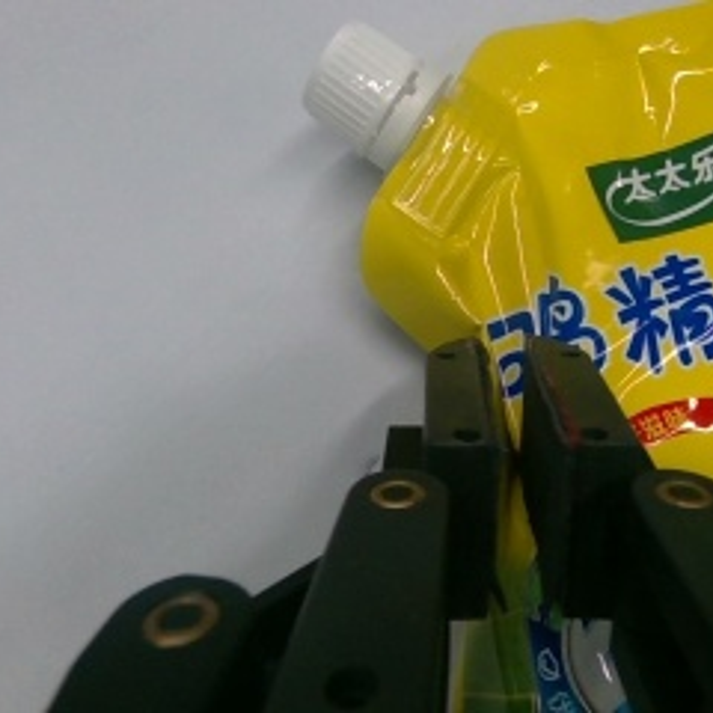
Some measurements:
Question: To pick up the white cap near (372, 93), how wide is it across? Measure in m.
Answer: About 0.021m.

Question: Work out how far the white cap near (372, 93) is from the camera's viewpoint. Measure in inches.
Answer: About 4.6in.

